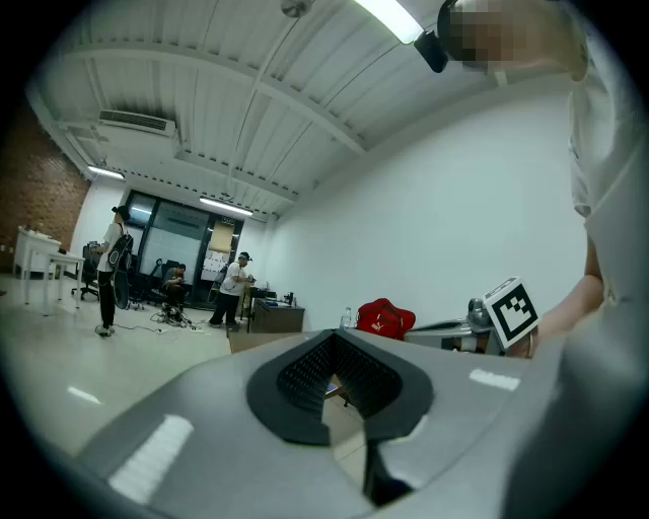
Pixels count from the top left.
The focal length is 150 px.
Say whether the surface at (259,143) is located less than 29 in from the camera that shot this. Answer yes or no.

No

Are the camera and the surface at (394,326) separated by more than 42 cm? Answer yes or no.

Yes

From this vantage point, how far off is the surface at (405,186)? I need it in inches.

46.0 in

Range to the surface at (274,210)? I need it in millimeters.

3798 mm

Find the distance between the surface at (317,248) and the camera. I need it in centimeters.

201.0 cm

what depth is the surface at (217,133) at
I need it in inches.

60.1 in

